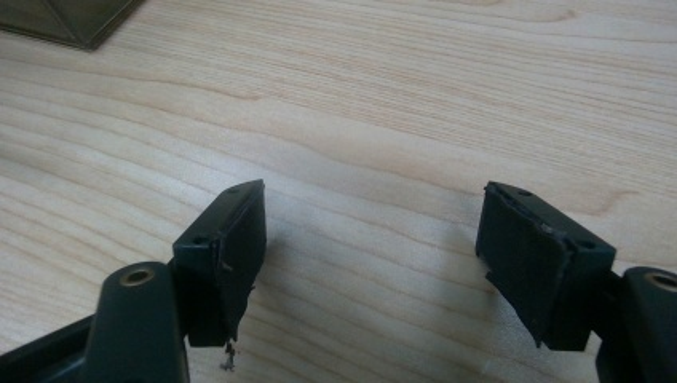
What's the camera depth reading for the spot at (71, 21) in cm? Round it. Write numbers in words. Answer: fifteen centimetres
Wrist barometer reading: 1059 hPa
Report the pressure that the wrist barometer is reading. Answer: The wrist barometer is reading 1059 hPa.
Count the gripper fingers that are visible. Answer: Two gripper fingers
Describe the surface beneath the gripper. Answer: It is a flat, pale surface with a wood-grain pattern.
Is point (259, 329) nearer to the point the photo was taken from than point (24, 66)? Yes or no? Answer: yes
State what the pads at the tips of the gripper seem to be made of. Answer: They seem to be made of black rubber or plastic.
